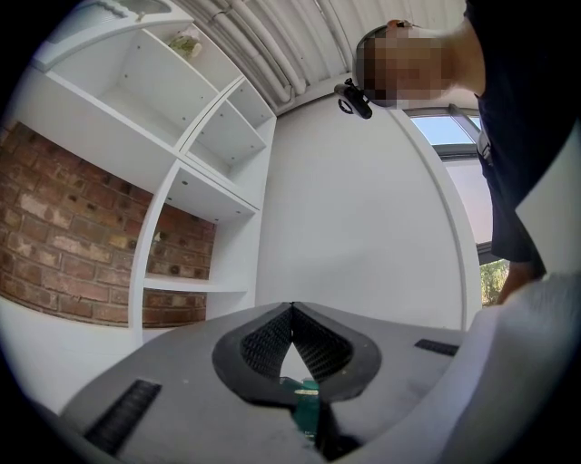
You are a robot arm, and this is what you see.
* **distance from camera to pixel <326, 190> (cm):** 79
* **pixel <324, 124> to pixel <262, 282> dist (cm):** 136
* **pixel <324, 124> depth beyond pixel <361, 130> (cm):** 20
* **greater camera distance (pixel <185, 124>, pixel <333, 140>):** pixel <333, 140>
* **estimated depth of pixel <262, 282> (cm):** 79
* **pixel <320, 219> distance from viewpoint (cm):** 75
